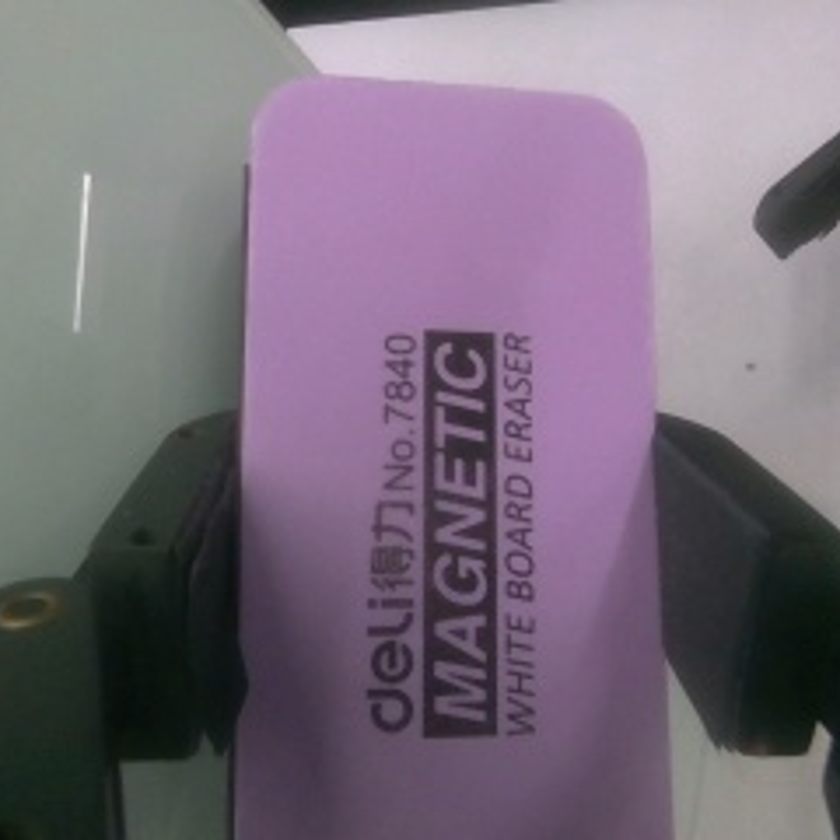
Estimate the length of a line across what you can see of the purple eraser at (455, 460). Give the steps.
Real span: about 4.3 cm
Endpoints: (243, 460), (649, 460)
Span in the image = 649 - 243 = 406 px
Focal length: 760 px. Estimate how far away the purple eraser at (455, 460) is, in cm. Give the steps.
Depth = focal length * real span / span in the image = 760 * 4.3 / 406 = 8.0 cm
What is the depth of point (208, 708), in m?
0.069
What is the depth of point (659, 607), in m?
0.082
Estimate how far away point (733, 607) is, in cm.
6.9
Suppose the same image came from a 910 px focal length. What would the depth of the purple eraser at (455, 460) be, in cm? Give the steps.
Depth = focal length * real span / span in the image = 910 * 4.3 / 406 = 9.6 cm
